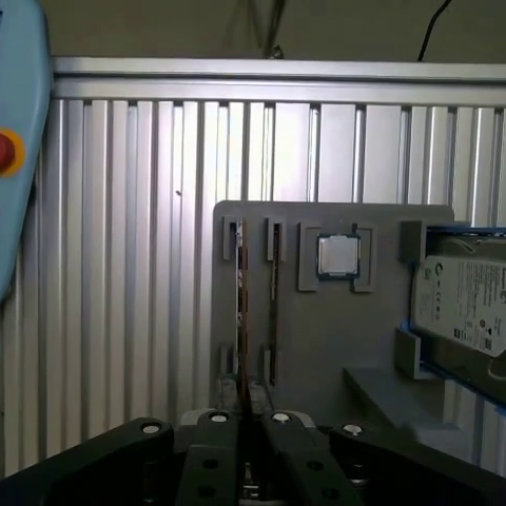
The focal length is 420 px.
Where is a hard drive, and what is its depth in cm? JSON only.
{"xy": [479, 285], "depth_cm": 26.4}
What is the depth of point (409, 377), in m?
0.360
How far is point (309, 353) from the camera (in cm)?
36.1
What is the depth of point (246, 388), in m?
0.147
